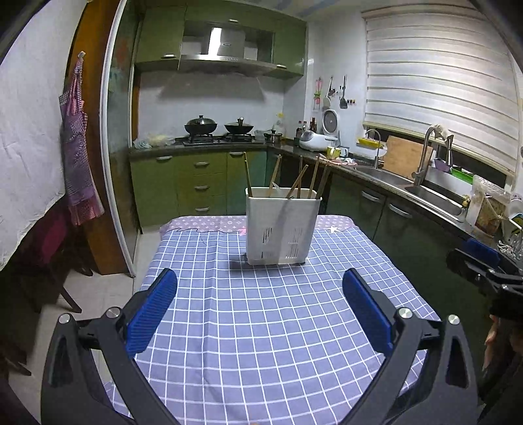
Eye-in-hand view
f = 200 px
The white utensil holder @ (280, 225) measures 0.139 metres across.
The camera is separated from the blue checked cloth @ (247, 344) by 0.258 metres.
The distance of the blue checked cloth @ (247, 344) from the white utensil holder @ (280, 225) is about 0.227 metres.
The white utensil holder @ (280, 225) is at a depth of 0.389 metres.
